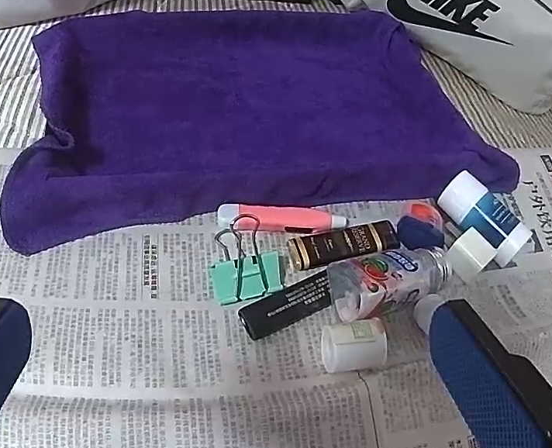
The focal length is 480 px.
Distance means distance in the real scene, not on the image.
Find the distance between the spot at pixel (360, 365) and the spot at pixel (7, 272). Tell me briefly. Around 22.5 cm, point to point.
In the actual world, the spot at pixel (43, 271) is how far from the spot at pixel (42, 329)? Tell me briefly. About 4.2 cm.
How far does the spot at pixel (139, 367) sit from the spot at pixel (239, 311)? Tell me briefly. Close to 6.8 cm.
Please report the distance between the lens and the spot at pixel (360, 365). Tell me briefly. 26.3 cm or so.
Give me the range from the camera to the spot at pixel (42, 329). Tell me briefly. Depth: 25.4 cm.
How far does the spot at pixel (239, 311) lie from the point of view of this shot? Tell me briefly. It's roughly 28.0 cm from the lens.
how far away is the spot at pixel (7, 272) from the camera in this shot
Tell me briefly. The depth is 27.1 cm.
